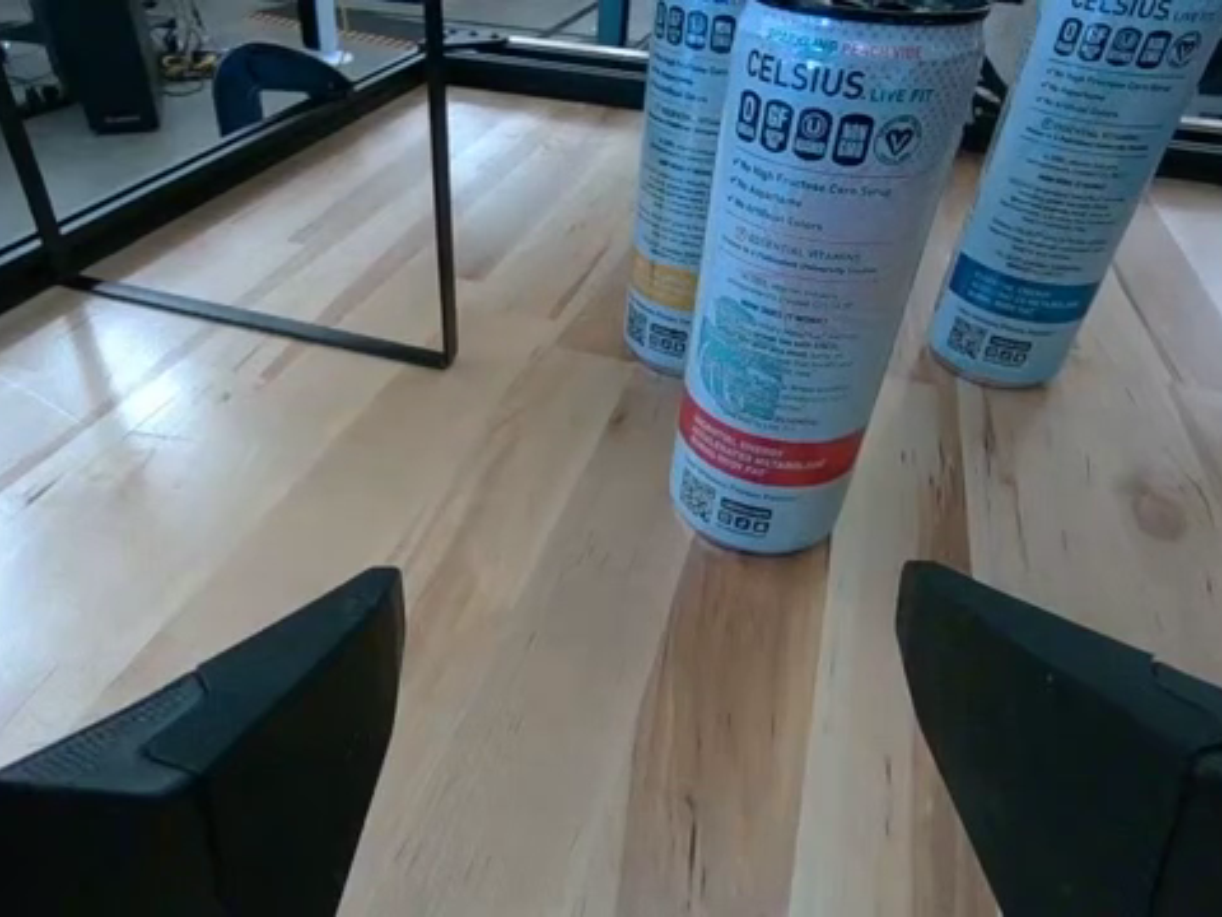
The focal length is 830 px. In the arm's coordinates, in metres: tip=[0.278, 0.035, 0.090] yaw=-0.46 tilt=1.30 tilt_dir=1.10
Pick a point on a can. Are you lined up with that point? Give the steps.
Can: at (854, 72)
Where the gripper would land, going straight down: below the picture
Offset right in the picture ~ 0.046 m
Offset up in the picture ~ 0.111 m
Picture right, in the arm's axes = (cos(yaw), sin(yaw)) = (cos(-0.46), sin(-0.46)) = (0.896, -0.444)
Picture up, in the arm's axes = (-sin(yaw), cos(yaw)) = (0.444, 0.896)
Move = offset right * picture right + offset up * picture up = 0.046 * (0.896, -0.444) + 0.111 * (0.444, 0.896) = (0.090, 0.079) m
Target = tip + move = (0.278, 0.035) + (0.090, 0.079) = (0.368, 0.114) m
Distance to move = sqrt(0.090**2 + 0.079**2) = 0.120 m
Lined up (within 0.02 m)? 0.120 >= 0.02, so no
